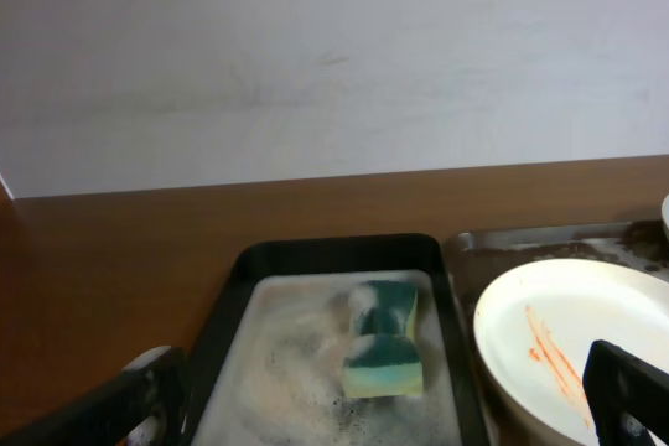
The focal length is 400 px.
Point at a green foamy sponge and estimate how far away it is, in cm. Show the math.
Location: (382, 371)
Opposite edges: (345, 366), (421, 366)
Size in pixels = 421 - 345 = 76 px
Actual size: about 5.1 cm
Depth = focal length * actual size / size in pixels = 400 * 5.1 / 76 = 26.8 cm
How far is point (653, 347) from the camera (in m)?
0.304
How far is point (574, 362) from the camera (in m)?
0.295
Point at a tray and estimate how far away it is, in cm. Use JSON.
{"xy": [483, 253], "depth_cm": 42.5}
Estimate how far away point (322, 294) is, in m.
0.379
